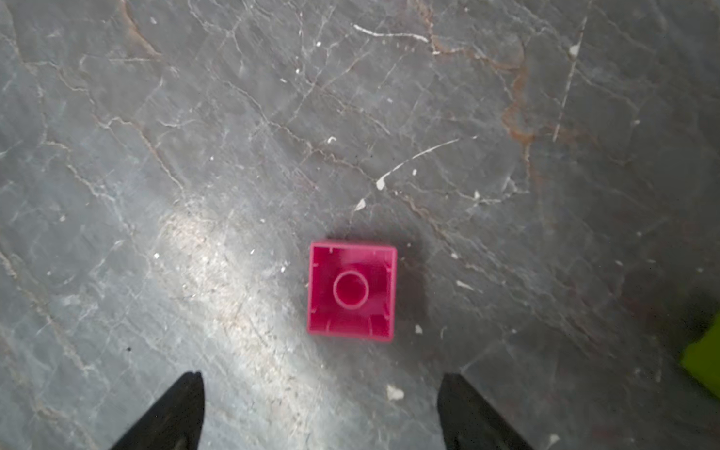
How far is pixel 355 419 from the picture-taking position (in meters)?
0.147

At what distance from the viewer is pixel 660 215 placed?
0.142m

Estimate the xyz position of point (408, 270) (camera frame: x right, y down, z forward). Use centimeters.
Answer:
(2.0, 1.8, 14.4)

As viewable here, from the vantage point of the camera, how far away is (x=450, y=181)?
14.3cm

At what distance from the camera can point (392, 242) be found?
14.4 cm

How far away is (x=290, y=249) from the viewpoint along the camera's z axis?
0.144 meters

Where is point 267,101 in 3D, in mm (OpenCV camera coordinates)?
(-43, -53, 142)

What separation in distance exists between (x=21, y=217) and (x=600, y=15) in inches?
10.89

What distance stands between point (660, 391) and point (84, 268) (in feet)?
0.831

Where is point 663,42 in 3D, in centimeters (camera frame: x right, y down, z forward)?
(12.0, -6.9, 13.9)

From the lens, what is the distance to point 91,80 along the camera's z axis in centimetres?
14.2

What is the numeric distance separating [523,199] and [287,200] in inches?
3.93

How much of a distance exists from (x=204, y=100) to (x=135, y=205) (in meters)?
0.057

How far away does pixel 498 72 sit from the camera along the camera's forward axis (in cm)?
14.0

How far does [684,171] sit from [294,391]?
18.0cm

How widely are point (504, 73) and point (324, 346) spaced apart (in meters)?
0.133

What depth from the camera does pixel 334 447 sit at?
0.148m

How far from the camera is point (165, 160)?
14.3 cm
